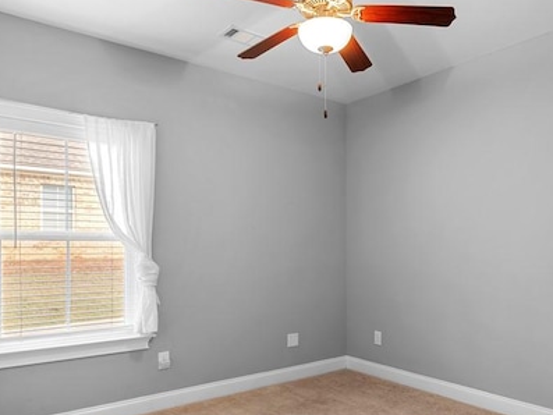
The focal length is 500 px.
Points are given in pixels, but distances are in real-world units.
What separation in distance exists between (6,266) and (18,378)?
70 cm

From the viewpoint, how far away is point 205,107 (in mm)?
4124

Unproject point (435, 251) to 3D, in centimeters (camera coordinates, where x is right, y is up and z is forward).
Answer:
(131, -36, 405)

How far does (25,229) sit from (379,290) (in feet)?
9.43

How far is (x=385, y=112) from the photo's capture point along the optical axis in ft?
14.9

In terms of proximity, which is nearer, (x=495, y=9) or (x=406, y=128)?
(x=495, y=9)

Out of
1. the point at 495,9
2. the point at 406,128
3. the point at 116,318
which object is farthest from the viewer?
the point at 406,128

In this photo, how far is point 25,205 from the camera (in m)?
3.33

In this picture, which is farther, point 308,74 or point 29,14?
point 308,74

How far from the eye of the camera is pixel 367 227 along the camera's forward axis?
469 cm

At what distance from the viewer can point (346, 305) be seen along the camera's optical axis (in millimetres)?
4870

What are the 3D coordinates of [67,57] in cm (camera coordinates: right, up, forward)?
(-137, 98, 352)

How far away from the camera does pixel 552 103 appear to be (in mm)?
3319

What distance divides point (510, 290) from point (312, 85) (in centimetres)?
239

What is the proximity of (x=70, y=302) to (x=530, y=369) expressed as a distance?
3184 mm

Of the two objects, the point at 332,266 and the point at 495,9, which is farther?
the point at 332,266

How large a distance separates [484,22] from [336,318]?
9.36ft

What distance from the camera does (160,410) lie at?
3.70m

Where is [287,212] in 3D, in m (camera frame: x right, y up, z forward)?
(0.11, -0.05, 4.55)

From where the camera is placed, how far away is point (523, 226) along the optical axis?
3.44 meters

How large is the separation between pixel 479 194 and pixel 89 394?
314 cm

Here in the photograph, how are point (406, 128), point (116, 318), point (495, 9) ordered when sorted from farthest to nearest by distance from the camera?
point (406, 128), point (116, 318), point (495, 9)

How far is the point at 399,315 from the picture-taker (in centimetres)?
432
